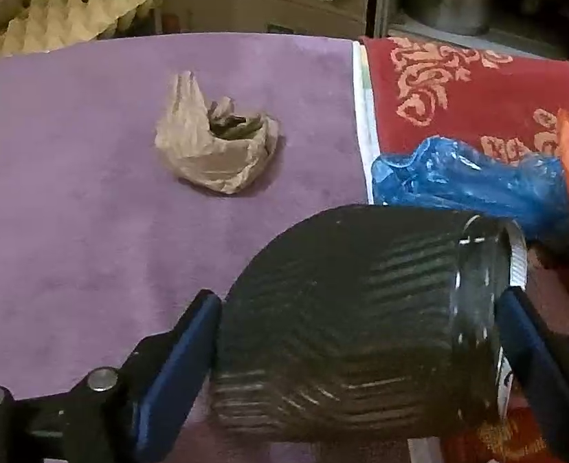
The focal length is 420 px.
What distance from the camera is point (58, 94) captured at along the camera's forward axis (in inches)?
10.25

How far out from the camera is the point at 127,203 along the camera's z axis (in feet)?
0.641

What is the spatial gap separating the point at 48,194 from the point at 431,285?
193mm

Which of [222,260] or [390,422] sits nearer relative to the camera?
[390,422]

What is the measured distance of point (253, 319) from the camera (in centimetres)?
11.2

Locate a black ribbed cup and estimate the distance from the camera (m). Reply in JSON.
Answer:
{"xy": [358, 333], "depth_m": 0.099}

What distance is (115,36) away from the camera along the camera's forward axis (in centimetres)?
52.7

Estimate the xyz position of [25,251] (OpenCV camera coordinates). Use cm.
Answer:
(-12.4, 1.3, 17.6)

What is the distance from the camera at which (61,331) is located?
15.1 cm

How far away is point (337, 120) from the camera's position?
0.235m

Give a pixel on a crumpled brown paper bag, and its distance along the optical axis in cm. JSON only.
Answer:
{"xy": [214, 146], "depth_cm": 17.6}

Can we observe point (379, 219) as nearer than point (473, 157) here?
Yes

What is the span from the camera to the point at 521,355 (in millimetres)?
83

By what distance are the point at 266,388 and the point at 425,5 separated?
763 millimetres

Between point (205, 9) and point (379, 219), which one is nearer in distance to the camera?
point (379, 219)

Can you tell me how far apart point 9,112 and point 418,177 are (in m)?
0.276

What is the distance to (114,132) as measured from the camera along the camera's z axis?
0.231 metres

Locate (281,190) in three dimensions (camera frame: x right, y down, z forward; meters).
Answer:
(-0.002, -0.019, 0.200)

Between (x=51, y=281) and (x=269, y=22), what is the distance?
0.526 metres

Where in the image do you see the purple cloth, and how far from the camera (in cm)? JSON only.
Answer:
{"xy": [14, 229], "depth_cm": 18.4}
